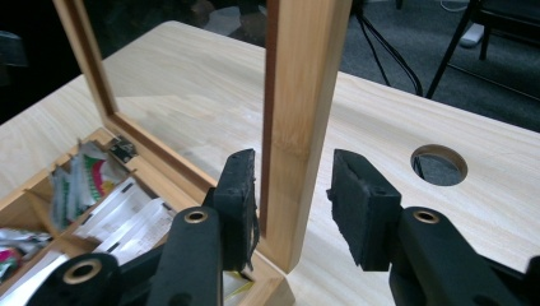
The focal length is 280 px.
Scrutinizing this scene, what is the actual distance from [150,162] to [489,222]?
28.7cm

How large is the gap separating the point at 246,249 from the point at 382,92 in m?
0.323

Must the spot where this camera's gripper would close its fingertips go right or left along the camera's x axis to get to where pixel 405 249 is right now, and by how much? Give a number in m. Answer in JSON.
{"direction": "right", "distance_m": 0.022}

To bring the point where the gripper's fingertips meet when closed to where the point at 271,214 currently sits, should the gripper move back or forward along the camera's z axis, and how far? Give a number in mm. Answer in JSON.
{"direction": "forward", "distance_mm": 19}

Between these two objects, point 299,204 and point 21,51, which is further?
point 21,51

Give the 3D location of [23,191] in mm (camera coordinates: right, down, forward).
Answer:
(-208, 33, 232)

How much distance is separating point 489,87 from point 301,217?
54.45 inches

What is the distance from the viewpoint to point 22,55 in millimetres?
223

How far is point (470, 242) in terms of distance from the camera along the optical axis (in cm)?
22.4

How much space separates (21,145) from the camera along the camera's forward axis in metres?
0.389

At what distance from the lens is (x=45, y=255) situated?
0.196 metres

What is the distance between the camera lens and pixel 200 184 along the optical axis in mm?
192

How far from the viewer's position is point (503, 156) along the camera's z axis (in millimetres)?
267

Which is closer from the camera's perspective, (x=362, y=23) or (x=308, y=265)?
(x=308, y=265)

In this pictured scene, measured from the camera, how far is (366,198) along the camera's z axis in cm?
7.0

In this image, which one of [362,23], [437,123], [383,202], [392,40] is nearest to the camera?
[383,202]

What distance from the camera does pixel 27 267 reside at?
191 mm

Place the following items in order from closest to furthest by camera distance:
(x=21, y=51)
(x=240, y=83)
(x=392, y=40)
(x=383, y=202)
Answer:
(x=383, y=202)
(x=21, y=51)
(x=240, y=83)
(x=392, y=40)

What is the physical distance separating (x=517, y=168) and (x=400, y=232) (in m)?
0.278

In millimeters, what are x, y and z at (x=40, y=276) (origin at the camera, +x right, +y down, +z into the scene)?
(-163, 88, 195)

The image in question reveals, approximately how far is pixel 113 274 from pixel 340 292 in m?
0.202

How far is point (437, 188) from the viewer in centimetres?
25.8

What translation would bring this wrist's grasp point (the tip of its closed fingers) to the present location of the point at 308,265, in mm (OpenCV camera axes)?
(24, 89, 121)

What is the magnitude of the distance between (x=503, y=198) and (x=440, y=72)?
0.952m

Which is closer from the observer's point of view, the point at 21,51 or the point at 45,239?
the point at 45,239

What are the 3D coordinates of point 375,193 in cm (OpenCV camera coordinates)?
(2.7, 1.0, 7.0)

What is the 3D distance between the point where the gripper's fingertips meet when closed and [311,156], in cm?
2.3
